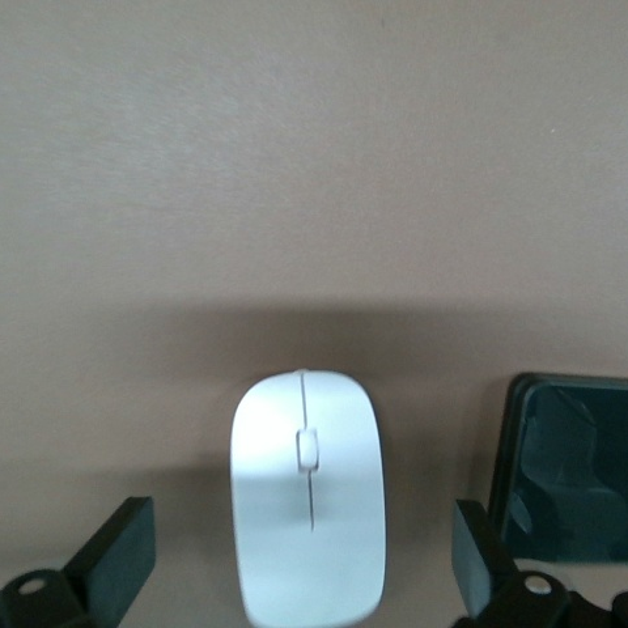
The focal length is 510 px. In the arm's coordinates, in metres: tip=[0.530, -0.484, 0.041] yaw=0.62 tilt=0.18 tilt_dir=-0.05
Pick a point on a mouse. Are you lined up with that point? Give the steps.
Mouse: at (306, 495)
Where the gripper would land: (300, 479)
Error right in the picture ~ 0.002 m
Error up in the picture ~ -0.005 m
Picture right, in the arm's axes = (cos(yaw), sin(yaw)) = (cos(0.62), sin(0.62)) = (0.814, 0.581)
Picture up, in the arm's axes = (-sin(yaw), cos(yaw)) = (-0.581, 0.814)
Move = error right * picture right + error up * picture up = 0.002 * (0.814, 0.581) + (-0.005) * (-0.581, 0.814) = (0.005, -0.003) m
Goal = tip + move = (0.530, -0.484) + (0.005, -0.003) = (0.535, -0.487) m
Distance to move = sqrt(0.005**2 + (-0.003)**2) = 0.006 m
Lined up (within 0.02 m)? 0.006 < 0.02, so yes
